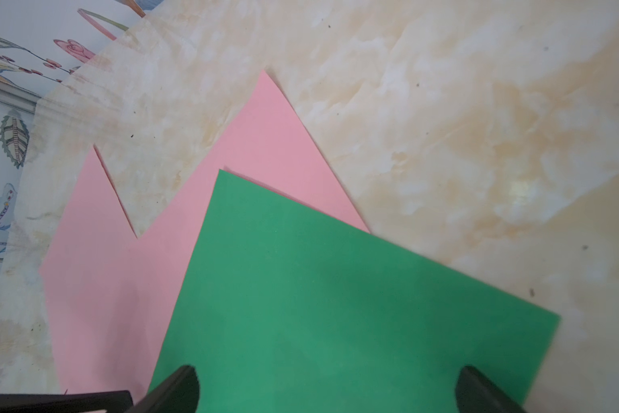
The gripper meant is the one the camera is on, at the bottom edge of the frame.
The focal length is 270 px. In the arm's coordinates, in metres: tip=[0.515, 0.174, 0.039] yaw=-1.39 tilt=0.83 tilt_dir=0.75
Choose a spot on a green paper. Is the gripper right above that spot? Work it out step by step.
Green paper: at (326, 329)
Where the gripper would land: (357, 370)
Gap right in the image ≈ -0.016 m
Gap up in the image ≈ 0.015 m
Image right, in the arm's axes = (cos(yaw), sin(yaw)) = (cos(-1.39), sin(-1.39)) = (0.180, -0.984)
Image up, in the arm's axes = (-sin(yaw), cos(yaw)) = (0.984, 0.180)
Move = gap right * image right + gap up * image up = -0.016 * (0.180, -0.984) + 0.015 * (0.984, 0.180) = (0.012, 0.018) m
Target = tip + move = (0.515, 0.174) + (0.012, 0.018) = (0.527, 0.192) m
Distance to move = sqrt(0.012^2 + 0.018^2) = 0.022 m
Lined up (within 0.02 m)? 0.022 >= 0.02, so no
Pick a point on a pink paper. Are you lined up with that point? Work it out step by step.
Pink paper: at (112, 277)
Where the gripper would land: (357, 370)
Gap right in the image ≈ -0.248 m
Gap up in the image ≈ 0.042 m
Image right, in the arm's axes = (cos(yaw), sin(yaw)) = (cos(-1.39), sin(-1.39)) = (0.180, -0.984)
Image up, in the arm's axes = (-sin(yaw), cos(yaw)) = (0.984, 0.180)
Move = gap right * image right + gap up * image up = -0.248 * (0.180, -0.984) + 0.042 * (0.984, 0.180) = (-0.003, 0.252) m
Target = tip + move = (0.515, 0.174) + (-0.003, 0.252) = (0.512, 0.426) m
Distance to move = sqrt((-0.003)^2 + 0.252^2) = 0.252 m
Lined up (within 0.02 m)? 0.252 >= 0.02, so no
